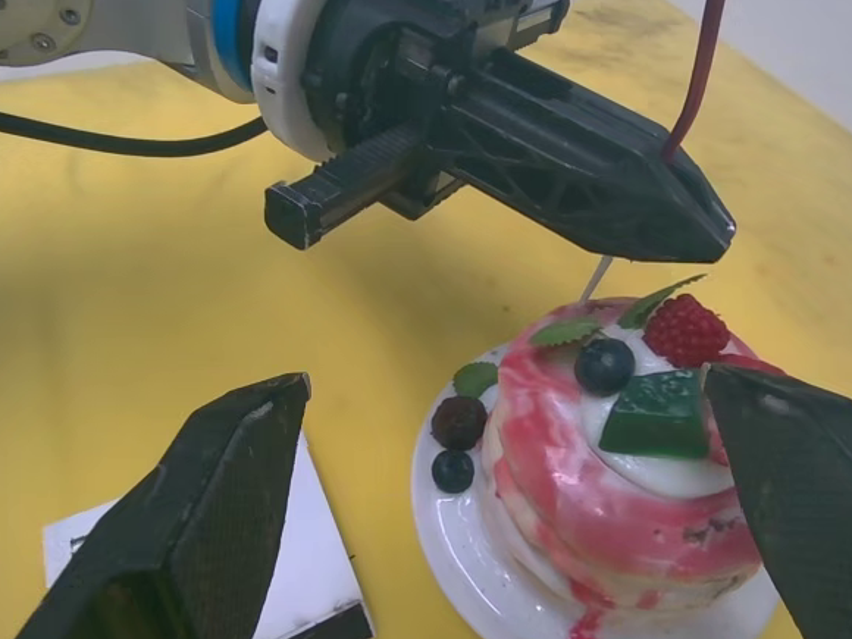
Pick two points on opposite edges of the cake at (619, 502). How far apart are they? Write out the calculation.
True span ≈ 8.9 cm
Edges: (608, 623), (638, 300)
Apparent span = √((638 − 608)² + (623 − 300)²) = 324 px
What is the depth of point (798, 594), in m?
0.07
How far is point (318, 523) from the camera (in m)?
0.19
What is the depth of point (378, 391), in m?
0.23
